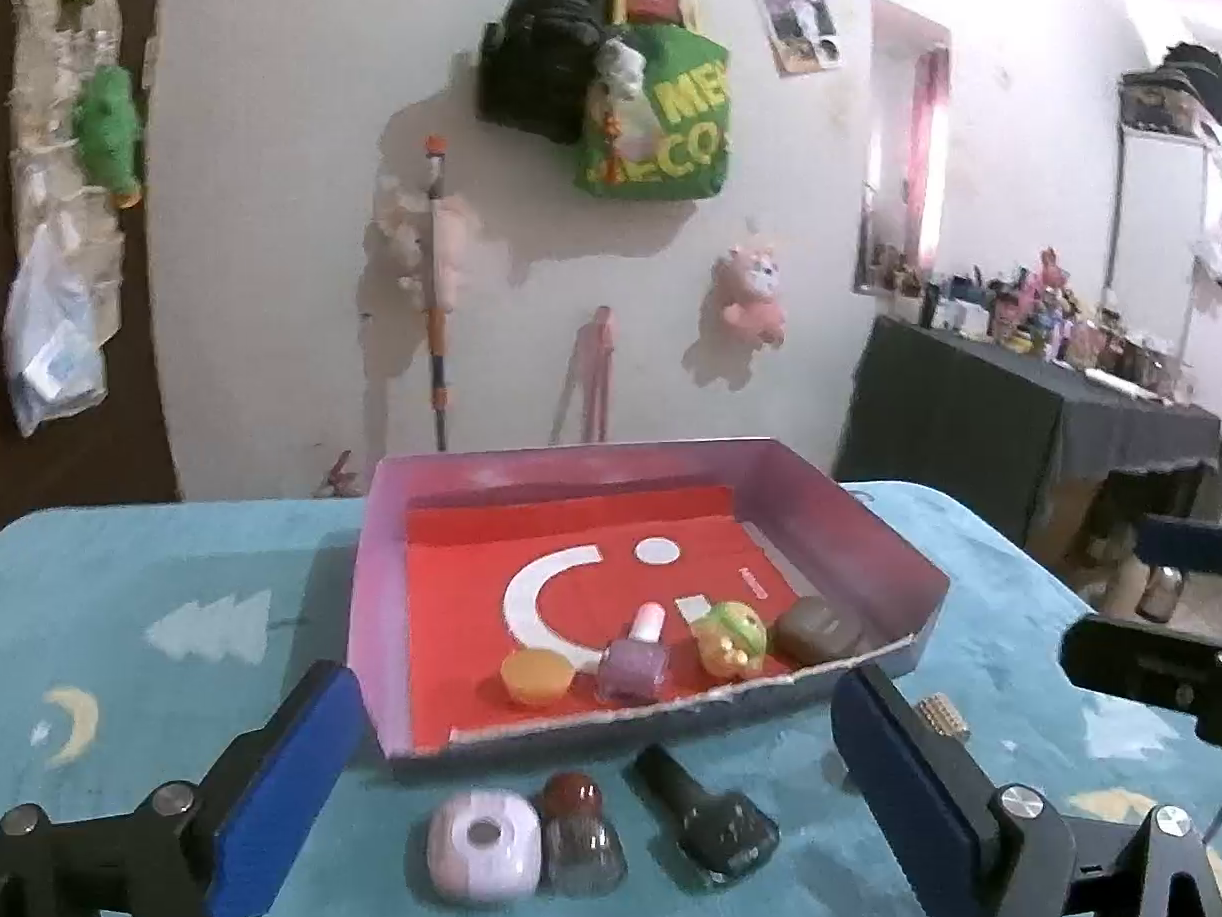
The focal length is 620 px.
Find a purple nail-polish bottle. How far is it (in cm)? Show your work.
Position in the image: (634, 661)
Edge pixels: (606, 650), (668, 652)
Size in pixels = √((668 − 606)² + (652 − 650)²) = 62 px
True size ≈ 3.3 cm
Distance from the camera = focal length × true size / size in pixels = 620 × 3.3 / 62 = 33.0 cm
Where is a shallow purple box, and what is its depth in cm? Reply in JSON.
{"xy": [817, 534], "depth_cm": 43.6}
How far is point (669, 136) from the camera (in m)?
1.056
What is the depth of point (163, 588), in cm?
35.9
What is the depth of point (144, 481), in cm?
111.7
